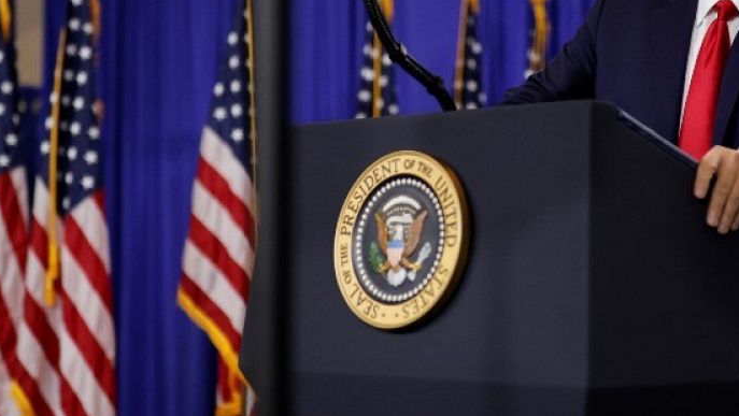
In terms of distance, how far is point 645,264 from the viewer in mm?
1480

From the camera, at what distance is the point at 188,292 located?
247 inches

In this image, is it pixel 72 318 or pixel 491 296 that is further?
pixel 72 318

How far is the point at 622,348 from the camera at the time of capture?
56.4 inches

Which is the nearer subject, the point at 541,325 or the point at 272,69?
the point at 272,69

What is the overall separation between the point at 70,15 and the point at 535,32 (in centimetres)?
198

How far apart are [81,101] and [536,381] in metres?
5.10

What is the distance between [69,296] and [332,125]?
4.70m

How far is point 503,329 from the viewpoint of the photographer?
147 cm

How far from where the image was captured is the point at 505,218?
1.49 meters

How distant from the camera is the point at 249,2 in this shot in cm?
621

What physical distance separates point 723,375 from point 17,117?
5.45 m

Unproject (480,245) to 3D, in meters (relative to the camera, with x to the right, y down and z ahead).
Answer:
(0.12, 0.04, 1.51)

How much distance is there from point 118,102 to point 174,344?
1464 mm

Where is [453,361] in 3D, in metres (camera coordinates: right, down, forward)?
(0.09, 0.16, 1.51)

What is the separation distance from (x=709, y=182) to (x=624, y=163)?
149mm

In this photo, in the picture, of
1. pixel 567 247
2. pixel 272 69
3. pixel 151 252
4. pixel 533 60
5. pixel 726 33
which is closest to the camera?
pixel 272 69

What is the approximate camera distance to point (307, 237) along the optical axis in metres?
1.69

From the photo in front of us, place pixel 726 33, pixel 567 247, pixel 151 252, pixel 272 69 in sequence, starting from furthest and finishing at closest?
pixel 151 252, pixel 726 33, pixel 567 247, pixel 272 69

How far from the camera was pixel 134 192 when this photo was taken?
27.1ft

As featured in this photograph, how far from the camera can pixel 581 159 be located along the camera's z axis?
4.67 ft

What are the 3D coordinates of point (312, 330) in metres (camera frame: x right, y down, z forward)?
(-0.06, 0.14, 1.67)
